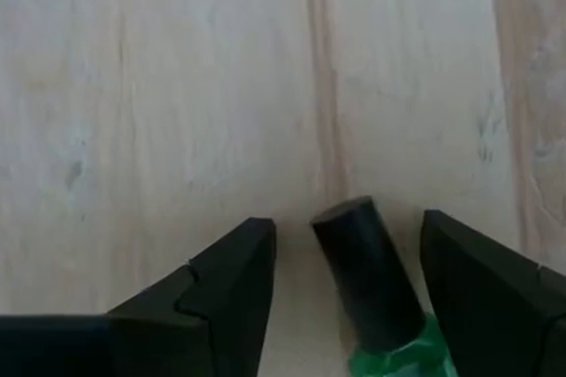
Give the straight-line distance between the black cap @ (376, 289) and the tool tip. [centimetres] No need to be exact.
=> roughly 2 cm
